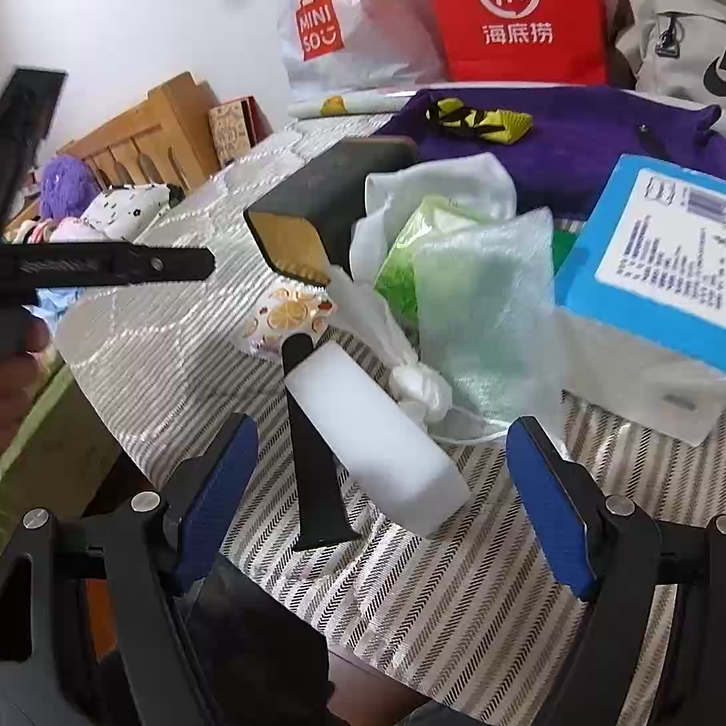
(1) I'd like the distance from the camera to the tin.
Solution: 25.2cm
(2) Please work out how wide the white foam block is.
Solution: 3.0cm
